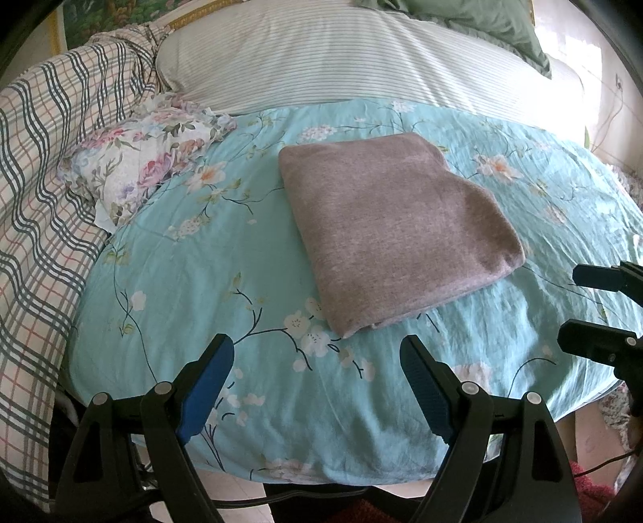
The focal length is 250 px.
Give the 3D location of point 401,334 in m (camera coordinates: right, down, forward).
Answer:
(0.071, 0.053, 0.194)

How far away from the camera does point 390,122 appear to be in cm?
44.9

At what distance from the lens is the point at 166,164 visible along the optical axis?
432 mm

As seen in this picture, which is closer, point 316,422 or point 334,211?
point 316,422

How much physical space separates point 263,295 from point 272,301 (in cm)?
1.3

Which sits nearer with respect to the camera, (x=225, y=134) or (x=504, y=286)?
(x=504, y=286)

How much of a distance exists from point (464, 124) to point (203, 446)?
2.389ft

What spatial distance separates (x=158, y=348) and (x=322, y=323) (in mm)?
168

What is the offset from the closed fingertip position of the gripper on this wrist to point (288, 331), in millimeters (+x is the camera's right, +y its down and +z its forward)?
(-24, 18, 79)

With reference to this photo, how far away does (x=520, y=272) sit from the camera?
0.22 m

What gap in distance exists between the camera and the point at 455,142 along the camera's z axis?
1.327 feet

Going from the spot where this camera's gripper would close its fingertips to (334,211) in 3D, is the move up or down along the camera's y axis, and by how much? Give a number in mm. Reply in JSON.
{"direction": "up", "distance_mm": 92}

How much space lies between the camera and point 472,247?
0.693 feet

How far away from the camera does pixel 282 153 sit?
0.37 meters

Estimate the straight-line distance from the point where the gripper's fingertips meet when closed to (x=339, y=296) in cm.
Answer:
6.7

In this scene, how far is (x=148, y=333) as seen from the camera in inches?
8.56

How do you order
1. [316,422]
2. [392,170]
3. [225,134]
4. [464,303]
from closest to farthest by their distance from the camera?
1. [316,422]
2. [464,303]
3. [392,170]
4. [225,134]

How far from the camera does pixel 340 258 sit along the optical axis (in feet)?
0.69

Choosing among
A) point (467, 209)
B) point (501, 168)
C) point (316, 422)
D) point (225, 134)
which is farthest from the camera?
point (225, 134)

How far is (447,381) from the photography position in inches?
2.88

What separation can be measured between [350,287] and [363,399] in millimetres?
89

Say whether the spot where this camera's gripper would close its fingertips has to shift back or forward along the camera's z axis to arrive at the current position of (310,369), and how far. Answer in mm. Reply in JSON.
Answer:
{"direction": "forward", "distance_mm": 55}

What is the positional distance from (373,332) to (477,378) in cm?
10.2

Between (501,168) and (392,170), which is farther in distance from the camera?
(501,168)

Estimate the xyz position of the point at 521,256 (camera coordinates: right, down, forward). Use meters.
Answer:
(0.207, -0.014, 0.187)

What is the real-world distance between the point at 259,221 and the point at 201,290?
0.385 feet

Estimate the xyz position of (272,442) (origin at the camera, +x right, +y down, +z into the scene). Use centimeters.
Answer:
(-3.5, 13.8, 16.3)
